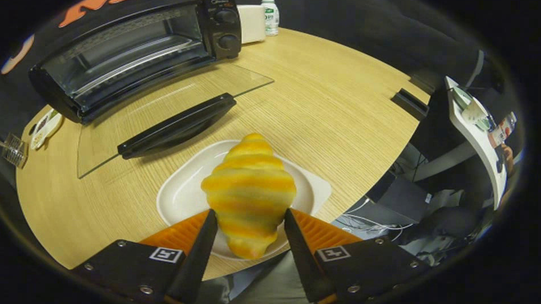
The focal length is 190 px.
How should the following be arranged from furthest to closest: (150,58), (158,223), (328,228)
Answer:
1. (150,58)
2. (158,223)
3. (328,228)

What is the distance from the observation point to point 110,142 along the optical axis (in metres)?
0.21

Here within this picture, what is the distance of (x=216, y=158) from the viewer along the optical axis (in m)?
0.21

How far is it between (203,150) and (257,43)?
1.123 ft

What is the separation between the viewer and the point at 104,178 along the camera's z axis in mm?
181

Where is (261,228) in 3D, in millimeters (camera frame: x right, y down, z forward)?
(-5, 66, 129)

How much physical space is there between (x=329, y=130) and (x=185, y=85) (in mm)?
246

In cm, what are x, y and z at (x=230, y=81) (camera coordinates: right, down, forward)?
(-6.4, -13.5, 28.5)

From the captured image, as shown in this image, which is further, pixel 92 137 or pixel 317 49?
pixel 317 49

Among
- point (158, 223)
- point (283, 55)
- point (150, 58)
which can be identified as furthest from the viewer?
point (283, 55)

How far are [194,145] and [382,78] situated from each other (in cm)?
41.6

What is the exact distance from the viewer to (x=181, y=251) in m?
0.07

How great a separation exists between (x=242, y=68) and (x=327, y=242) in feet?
1.08

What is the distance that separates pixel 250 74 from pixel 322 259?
31.5cm

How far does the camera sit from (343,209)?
192 mm

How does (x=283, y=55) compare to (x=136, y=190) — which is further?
(x=283, y=55)

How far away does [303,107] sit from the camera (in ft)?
0.86

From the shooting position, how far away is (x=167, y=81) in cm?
28.2

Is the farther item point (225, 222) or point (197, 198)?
point (197, 198)

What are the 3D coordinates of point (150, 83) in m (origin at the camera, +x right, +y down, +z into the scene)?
(-0.204, -0.137, 0.255)

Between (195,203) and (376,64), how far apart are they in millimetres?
521

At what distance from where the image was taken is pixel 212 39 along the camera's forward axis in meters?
0.26

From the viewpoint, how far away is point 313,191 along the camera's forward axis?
188 mm
